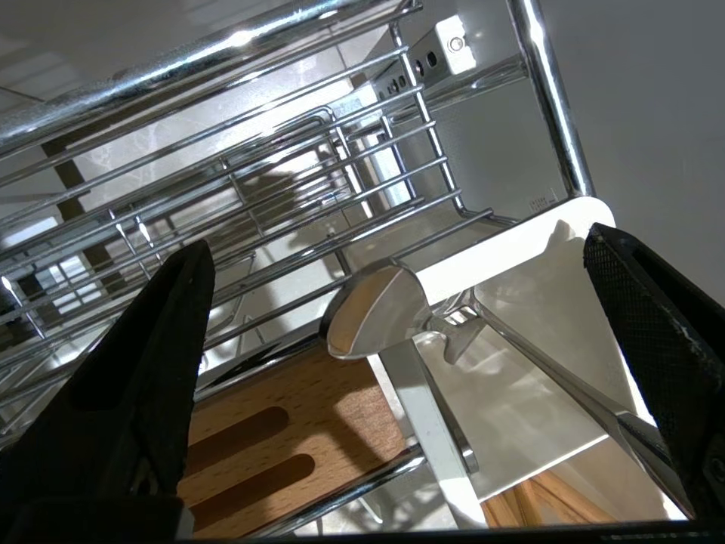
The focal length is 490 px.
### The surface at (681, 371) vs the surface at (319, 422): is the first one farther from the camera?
No.

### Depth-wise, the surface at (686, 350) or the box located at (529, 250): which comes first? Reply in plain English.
the surface at (686, 350)

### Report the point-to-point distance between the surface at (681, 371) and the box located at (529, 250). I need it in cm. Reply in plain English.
That's roughly 6.8 centimetres.

